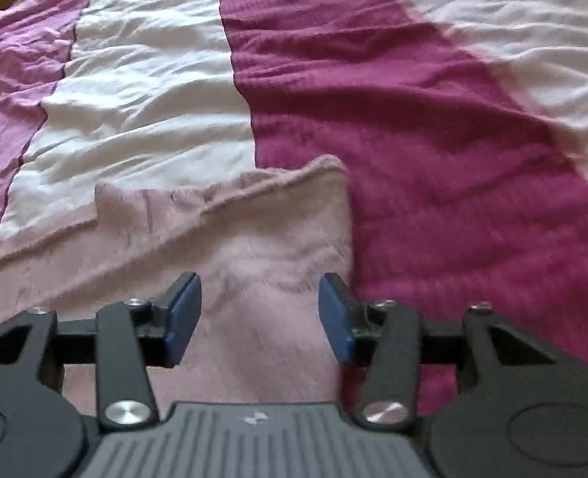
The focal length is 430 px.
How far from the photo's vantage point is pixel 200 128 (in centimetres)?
34.4

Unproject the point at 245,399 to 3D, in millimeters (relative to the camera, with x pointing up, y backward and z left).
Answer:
(-73, -187, 21)

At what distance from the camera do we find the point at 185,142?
344mm

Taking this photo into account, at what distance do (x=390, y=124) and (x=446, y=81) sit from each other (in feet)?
0.177

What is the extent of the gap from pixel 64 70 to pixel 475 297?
0.688m

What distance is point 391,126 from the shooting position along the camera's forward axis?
27.0 cm

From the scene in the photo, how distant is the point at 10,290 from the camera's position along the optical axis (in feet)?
0.981

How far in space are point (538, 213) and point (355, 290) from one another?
0.335 ft

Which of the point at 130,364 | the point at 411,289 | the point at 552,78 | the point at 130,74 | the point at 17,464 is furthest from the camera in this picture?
the point at 130,74

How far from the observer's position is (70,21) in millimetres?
706

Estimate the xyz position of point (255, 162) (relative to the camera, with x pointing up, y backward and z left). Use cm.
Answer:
(5.3, -29.9, 2.7)

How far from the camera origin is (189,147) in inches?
13.39

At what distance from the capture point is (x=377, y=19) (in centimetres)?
37.4

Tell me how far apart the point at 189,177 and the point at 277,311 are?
0.151 meters

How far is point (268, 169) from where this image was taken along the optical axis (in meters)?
0.270

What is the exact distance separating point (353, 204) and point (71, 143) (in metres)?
0.341

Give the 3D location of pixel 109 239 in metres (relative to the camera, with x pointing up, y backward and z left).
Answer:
(-0.003, -0.291, 0.131)

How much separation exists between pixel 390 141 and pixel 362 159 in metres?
0.022

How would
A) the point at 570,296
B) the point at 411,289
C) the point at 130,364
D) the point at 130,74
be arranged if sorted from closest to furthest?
1. the point at 130,364
2. the point at 570,296
3. the point at 411,289
4. the point at 130,74

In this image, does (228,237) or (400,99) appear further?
(400,99)

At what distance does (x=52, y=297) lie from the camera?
27.5cm

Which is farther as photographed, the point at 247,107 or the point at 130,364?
the point at 247,107

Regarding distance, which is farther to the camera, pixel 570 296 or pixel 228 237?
pixel 228 237
